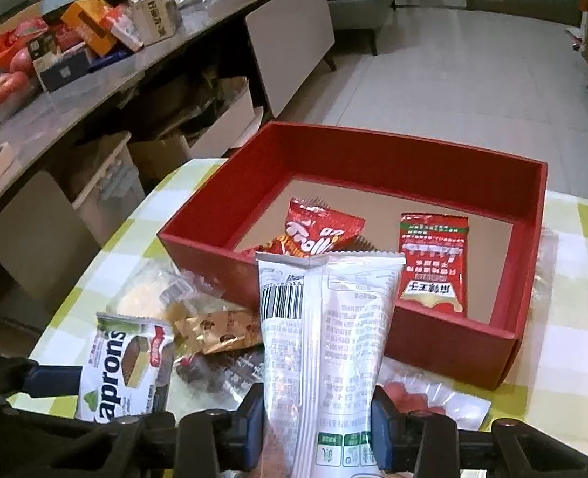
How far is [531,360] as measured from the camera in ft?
0.815

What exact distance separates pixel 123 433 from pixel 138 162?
0.762 meters

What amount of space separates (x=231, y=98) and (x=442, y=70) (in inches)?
33.60

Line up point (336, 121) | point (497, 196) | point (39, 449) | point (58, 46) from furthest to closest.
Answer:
point (336, 121), point (58, 46), point (497, 196), point (39, 449)

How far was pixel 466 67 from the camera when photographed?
1.277 meters

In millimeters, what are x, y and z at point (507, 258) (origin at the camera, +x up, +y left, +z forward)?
(-12, -186, 318)

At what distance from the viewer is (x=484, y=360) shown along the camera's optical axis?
0.729 ft

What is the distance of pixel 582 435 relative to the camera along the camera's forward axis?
0.647 ft

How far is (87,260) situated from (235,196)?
0.233 metres

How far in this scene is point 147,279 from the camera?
1.095 feet

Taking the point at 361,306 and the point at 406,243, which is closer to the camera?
the point at 361,306

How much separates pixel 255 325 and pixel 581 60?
1.819 meters

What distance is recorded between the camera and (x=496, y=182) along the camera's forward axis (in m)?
0.338

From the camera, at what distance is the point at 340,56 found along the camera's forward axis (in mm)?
1509

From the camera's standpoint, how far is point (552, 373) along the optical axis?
23.6cm

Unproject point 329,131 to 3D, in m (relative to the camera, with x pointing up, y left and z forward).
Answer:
(0.111, -0.035, 0.403)

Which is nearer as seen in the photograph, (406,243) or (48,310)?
(406,243)

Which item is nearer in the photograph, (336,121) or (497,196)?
(497,196)

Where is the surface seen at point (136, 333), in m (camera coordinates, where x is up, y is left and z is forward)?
(-0.054, 0.095, 0.223)

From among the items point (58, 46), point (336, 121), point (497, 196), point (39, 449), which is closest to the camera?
point (39, 449)

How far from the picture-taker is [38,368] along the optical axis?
18.6cm

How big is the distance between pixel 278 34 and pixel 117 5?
399 mm

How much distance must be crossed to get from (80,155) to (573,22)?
2.549 m
